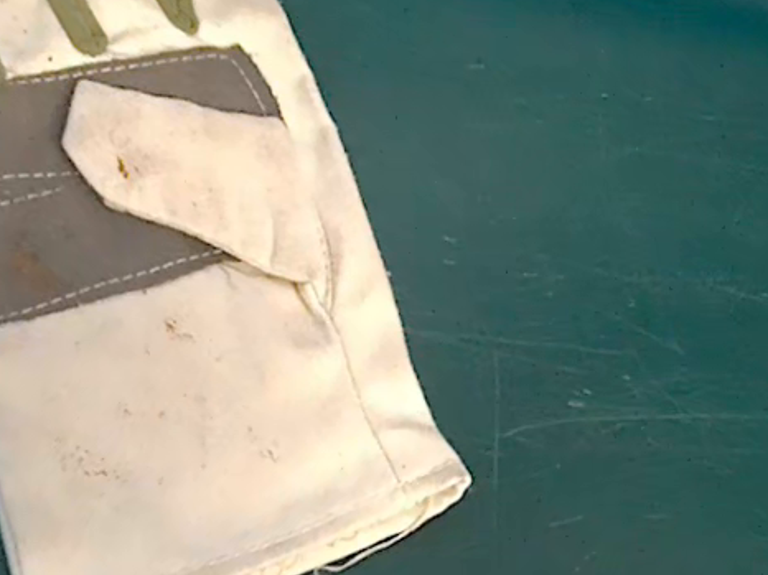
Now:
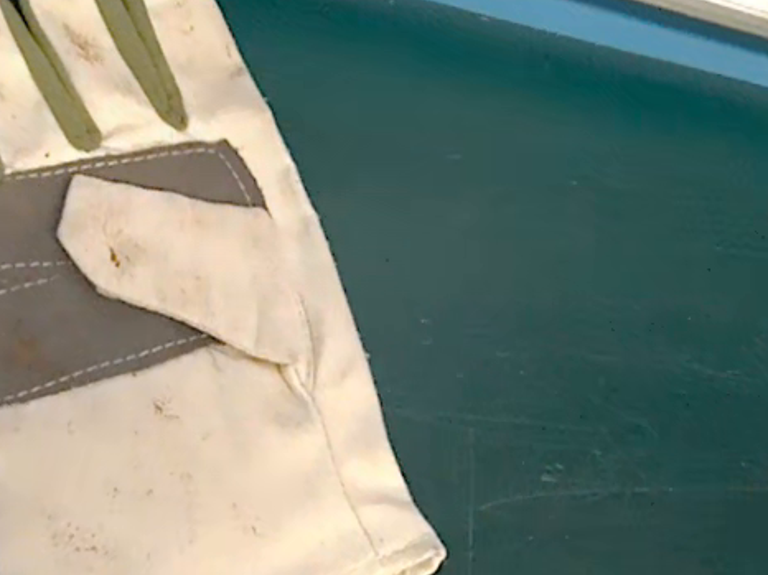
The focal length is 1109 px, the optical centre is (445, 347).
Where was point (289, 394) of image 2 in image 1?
[306, 314]
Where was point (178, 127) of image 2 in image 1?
[189, 31]
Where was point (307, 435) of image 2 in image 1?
[325, 357]
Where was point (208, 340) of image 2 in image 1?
[222, 256]
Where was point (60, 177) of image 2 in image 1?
[64, 82]
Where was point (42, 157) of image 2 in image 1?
[44, 61]
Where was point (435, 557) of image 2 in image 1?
[460, 484]
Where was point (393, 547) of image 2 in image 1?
[415, 474]
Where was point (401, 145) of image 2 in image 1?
[423, 54]
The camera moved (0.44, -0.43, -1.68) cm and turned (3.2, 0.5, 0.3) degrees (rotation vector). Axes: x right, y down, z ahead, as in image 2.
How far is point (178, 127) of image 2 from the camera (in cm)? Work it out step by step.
Match in image 1: (189, 31)
Lens distortion: small, but non-square pixels can throw off triangulation
Depth by eye: about 37.6 cm
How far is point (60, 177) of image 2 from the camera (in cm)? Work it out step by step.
Match in image 1: (64, 82)
Lens distortion: small, but non-square pixels can throw off triangulation
Depth by eye: about 35.2 cm
